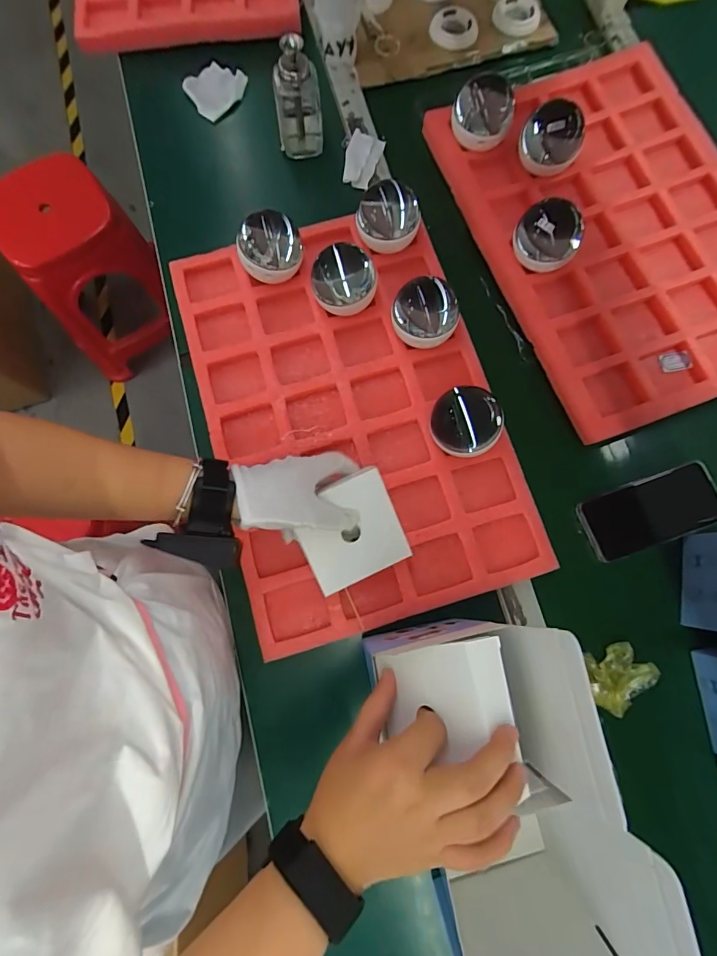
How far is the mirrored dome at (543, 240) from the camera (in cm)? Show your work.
Edges: (547, 198), (547, 272)
True span ≈ 8.9 cm
Span in the image = 272 - 198 = 74 px
Focal length ≈ 430 px
Distance from the camera = focal length · true span / span in the image = 430 · 8.9 / 74 = 51.7 cm
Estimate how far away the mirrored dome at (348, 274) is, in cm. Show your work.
Edges: (343, 242), (343, 316)
True span ≈ 8.7 cm
Span in the image = 316 - 242 = 74 px
Distance from the camera = focal length · true span / span in the image = 430 · 8.7 / 74 = 50.6 cm
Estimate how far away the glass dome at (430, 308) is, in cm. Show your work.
Edges: (425, 276), (425, 349)
True span ≈ 8.6 cm
Span in the image = 349 - 276 = 73 px
Distance from the camera = focal length · true span / span in the image = 430 · 8.6 / 73 = 50.7 cm
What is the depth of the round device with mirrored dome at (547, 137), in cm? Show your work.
Edges: (552, 99), (552, 176)
True span ≈ 9.9 cm
Span in the image = 176 - 99 = 77 px
Distance from the camera = focal length · true span / span in the image = 430 · 9.9 / 77 = 55.3 cm
